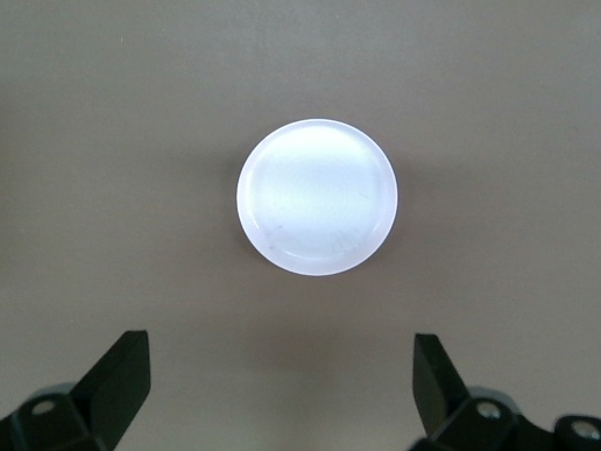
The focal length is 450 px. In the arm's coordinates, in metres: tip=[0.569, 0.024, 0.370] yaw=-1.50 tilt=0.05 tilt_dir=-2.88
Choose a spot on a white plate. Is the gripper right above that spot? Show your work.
White plate: pixel (316, 196)
Where the gripper would land: (299, 179)
Offset right in the image ≈ 0.020 m
Offset up in the image ≈ -0.020 m
Image right, in the arm's axes = (cos(yaw), sin(yaw)) = (cos(-1.50), sin(-1.50)) = (0.071, -0.997)
Image up, in the arm's axes = (-sin(yaw), cos(yaw)) = (0.997, 0.071)
Move = offset right × image right + offset up × image up = 0.020 × (0.071, -0.997) + (-0.020) × (0.997, 0.071) = (-0.019, -0.021) m
Goal = tip + move = (0.569, 0.024) + (-0.019, -0.021) = (0.550, 0.003) m
Length of the move = √((-0.019)² + (-0.021)²) = 0.028 m
Lined up (within 0.02 m)? 0.028 ≥ 0.02, so no
